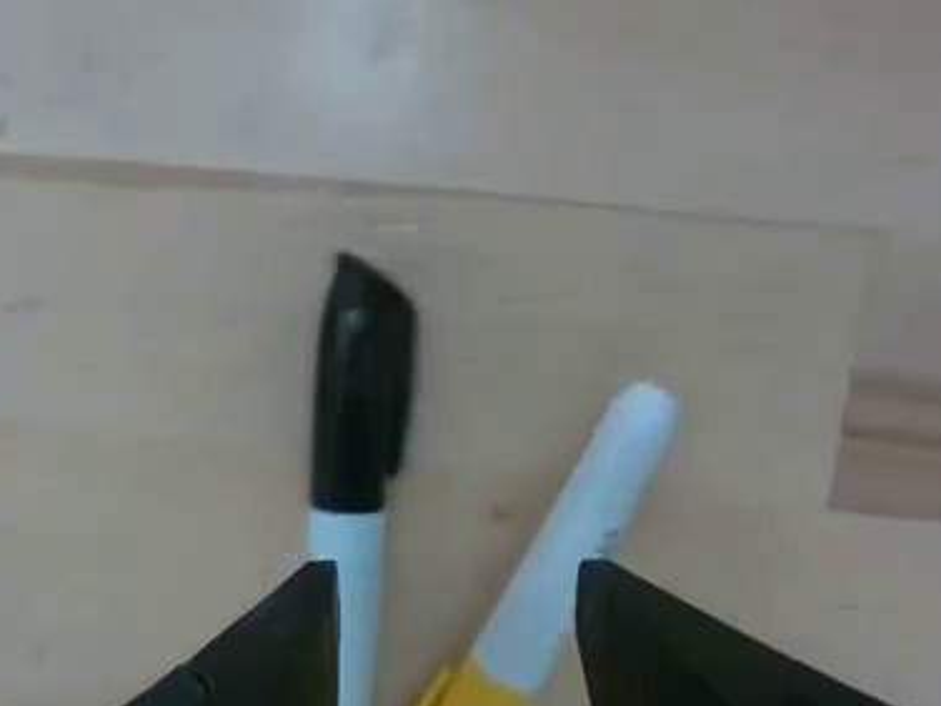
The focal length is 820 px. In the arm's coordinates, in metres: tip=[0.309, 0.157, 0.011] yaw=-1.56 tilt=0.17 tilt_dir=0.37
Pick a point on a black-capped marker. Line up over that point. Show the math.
Black-capped marker: pixel (351, 494)
Spot straight below the gripper: (454, 528)
Gap right in the picture ~ -0.017 m
Gap up in the picture ~ 0.008 m
Picture right, in the arm's axes = (cos(yaw), sin(yaw)) = (cos(-1.56), sin(-1.56)) = (0.011, -1.000)
Picture up, in the arm's axes = (-sin(yaw), cos(yaw)) = (1.000, 0.011)
Move = gap right * picture right + gap up * picture up = -0.017 * (0.011, -1.000) + 0.008 * (1.000, 0.011) = (0.008, 0.017) m
Goal = tip + move = (0.309, 0.157) + (0.008, 0.017) = (0.317, 0.174) m
Distance to move = sqrt(0.008**2 + 0.017**2) = 0.019 m
Lined up already (within 0.02 m)? 0.019 < 0.02, so yes
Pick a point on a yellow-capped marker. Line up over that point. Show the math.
Yellow-capped marker: pixel (539, 594)
Spot straight below the gripper: (454, 528)
Gap right in the picture ~ 0.013 m
Gap up in the picture ~ -0.007 m
Picture right, in the arm's axes = (cos(yaw), sin(yaw)) = (cos(-1.56), sin(-1.56)) = (0.011, -1.000)
Picture up, in the arm's axes = (-sin(yaw), cos(yaw)) = (1.000, 0.011)
Move = gap right * picture right + gap up * picture up = 0.013 * (0.011, -1.000) + (-0.007) * (1.000, 0.011) = (-0.007, -0.013) m
Goal = tip + move = (0.309, 0.157) + (-0.007, -0.013) = (0.302, 0.144) m
Distance to move = sqrt((-0.007)**2 + (-0.013)**2) = 0.015 m
Lined up already (within 0.02 m)? 0.015 < 0.02, so yes
